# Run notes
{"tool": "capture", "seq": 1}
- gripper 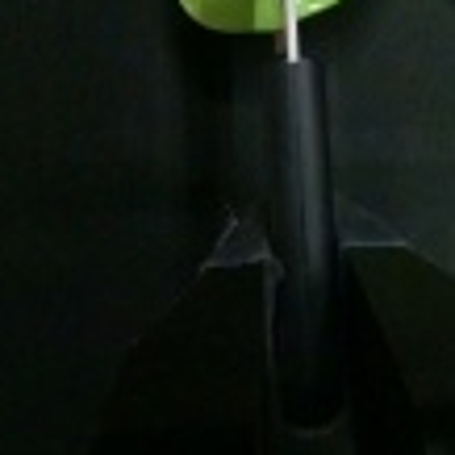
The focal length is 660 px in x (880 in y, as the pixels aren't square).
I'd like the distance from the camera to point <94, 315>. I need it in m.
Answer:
0.238
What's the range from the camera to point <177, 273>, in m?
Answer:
0.231
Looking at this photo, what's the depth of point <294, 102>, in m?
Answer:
0.114
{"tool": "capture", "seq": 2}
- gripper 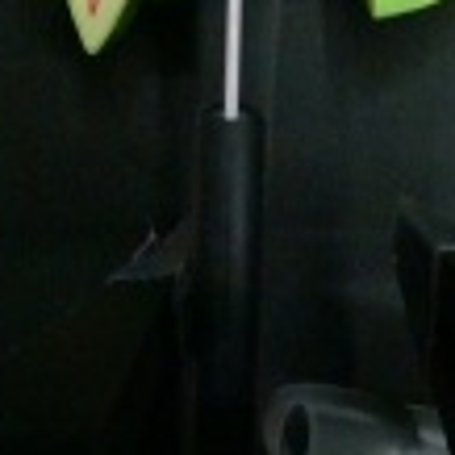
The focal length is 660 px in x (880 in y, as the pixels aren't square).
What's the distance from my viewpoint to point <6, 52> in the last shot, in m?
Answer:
0.214
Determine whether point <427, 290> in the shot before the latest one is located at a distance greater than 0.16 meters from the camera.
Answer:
no
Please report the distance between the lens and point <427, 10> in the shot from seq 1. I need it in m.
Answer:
0.206
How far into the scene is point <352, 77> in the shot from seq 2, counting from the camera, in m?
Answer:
0.187
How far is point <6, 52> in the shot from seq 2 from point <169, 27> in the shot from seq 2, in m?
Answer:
0.055
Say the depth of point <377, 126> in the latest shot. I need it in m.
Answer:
0.187
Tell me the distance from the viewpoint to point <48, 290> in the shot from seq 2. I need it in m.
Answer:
0.218
